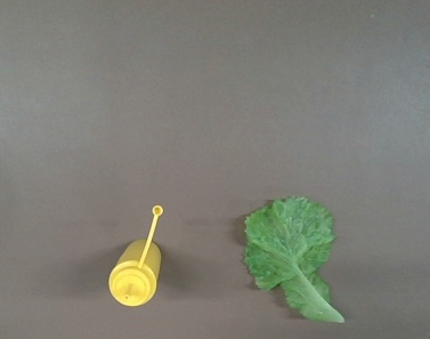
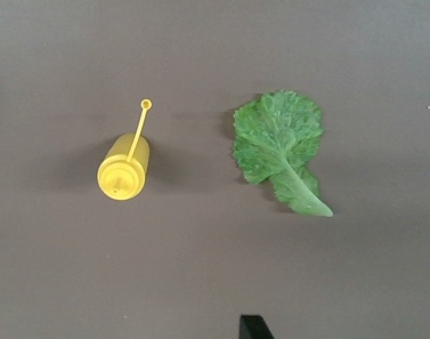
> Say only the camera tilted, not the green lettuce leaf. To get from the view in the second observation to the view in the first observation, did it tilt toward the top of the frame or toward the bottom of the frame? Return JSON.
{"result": "toward the top of the frame"}
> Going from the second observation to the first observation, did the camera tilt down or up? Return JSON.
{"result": "up"}
